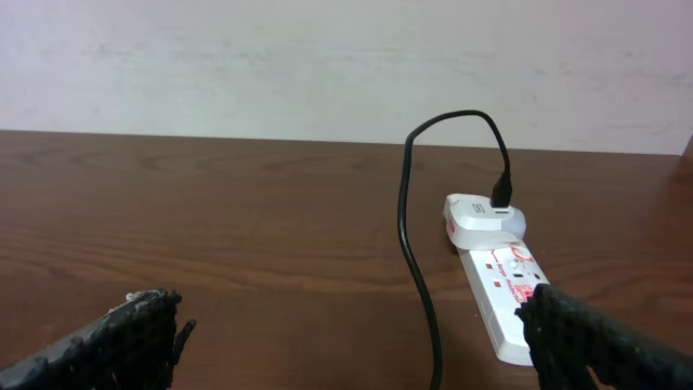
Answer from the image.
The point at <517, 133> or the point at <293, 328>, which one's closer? point at <293, 328>
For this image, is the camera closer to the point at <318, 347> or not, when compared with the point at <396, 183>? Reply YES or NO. YES
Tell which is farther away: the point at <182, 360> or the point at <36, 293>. point at <36, 293>
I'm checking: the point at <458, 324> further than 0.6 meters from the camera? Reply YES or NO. NO
